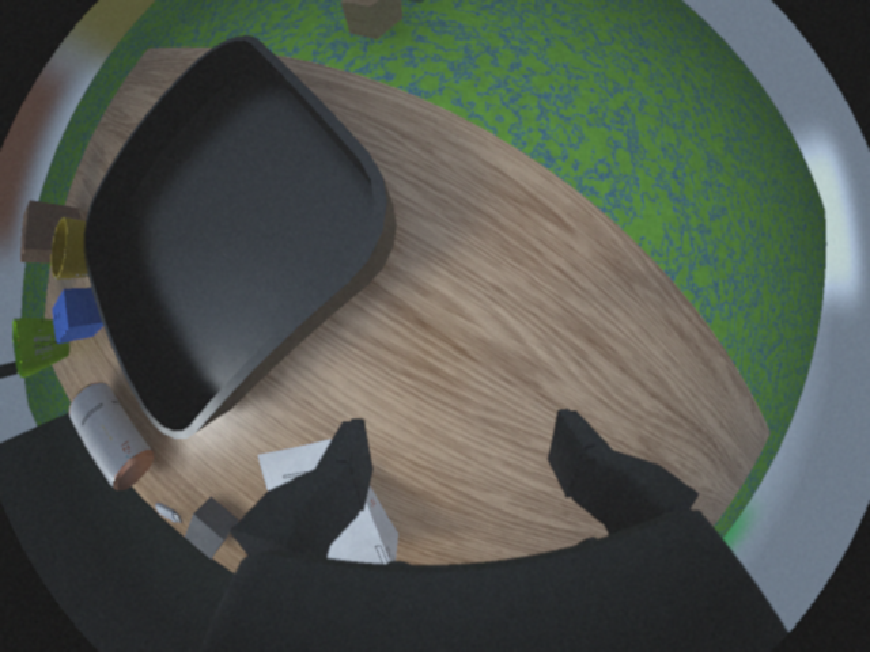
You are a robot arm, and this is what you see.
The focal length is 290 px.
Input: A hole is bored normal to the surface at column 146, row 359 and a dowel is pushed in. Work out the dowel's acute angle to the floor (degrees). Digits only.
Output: 0
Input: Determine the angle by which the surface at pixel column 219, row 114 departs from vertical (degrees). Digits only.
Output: 90
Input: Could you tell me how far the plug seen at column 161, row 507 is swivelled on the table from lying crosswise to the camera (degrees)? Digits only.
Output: 2
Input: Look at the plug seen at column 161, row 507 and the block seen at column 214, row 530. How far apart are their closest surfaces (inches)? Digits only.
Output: 1.6
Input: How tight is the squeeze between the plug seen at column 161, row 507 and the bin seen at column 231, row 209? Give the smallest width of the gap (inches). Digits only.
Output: 7.5
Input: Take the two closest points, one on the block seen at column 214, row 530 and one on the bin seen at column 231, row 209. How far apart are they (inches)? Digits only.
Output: 4.2
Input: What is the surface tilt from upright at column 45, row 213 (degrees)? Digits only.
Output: 0
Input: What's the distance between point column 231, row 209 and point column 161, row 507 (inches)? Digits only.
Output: 15.2
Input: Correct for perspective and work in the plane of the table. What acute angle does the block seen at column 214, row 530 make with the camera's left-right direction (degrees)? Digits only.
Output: 50
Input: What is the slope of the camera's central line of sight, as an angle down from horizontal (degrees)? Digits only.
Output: 83
